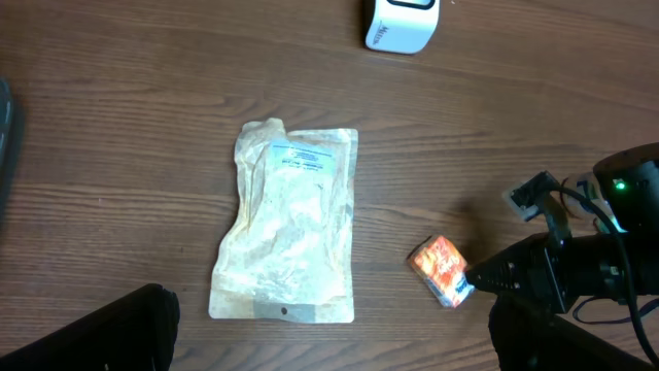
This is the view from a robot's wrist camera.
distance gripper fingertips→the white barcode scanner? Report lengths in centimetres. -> 42.1
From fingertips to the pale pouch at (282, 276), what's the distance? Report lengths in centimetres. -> 27.3
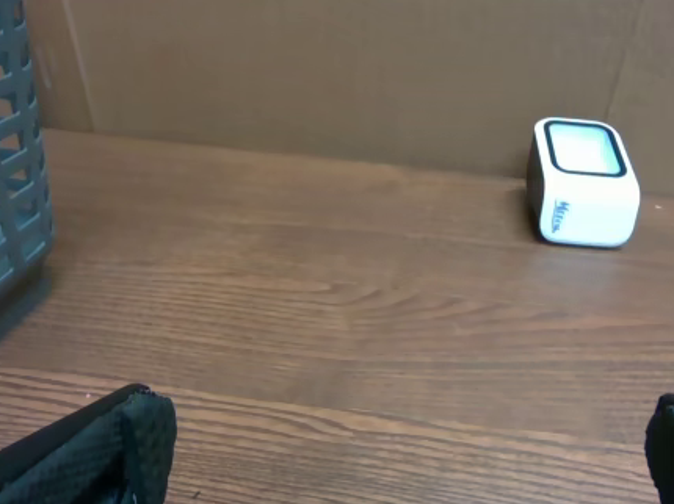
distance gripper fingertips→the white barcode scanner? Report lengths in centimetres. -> 41.5
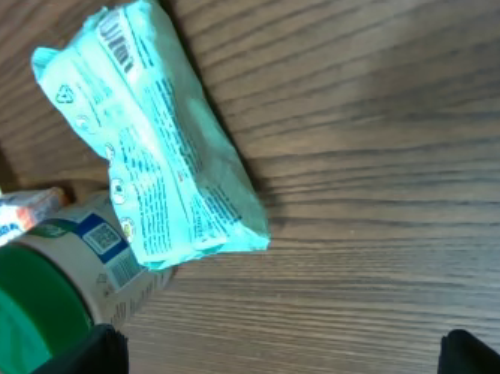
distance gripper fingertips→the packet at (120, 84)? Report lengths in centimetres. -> 15.0
